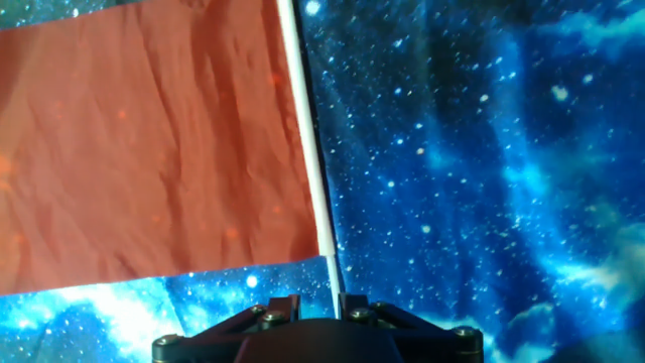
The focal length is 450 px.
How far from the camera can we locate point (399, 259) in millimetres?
315

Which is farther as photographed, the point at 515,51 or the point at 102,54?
the point at 102,54

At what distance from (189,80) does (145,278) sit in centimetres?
15.4

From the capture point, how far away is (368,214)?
0.32 meters

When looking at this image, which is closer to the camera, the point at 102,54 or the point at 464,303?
the point at 464,303

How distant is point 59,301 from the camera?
1.188 feet

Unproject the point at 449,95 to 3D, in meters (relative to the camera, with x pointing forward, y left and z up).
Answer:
(0.299, -0.082, 0.054)

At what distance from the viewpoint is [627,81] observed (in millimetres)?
281

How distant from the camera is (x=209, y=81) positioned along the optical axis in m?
0.32

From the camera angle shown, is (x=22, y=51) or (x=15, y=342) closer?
(x=22, y=51)

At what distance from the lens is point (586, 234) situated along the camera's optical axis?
0.29 m

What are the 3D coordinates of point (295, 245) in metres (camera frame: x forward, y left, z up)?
(0.327, 0.021, -0.049)

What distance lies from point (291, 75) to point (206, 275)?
160 millimetres

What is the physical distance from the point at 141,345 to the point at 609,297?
33.4 centimetres

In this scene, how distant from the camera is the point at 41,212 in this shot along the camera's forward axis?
357mm

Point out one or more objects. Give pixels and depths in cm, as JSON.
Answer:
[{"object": "red sheet", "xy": [151, 141], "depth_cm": 33.6}, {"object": "stick", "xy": [307, 131], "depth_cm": 31.5}]

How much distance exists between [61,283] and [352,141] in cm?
25.5

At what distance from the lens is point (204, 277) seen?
340 millimetres
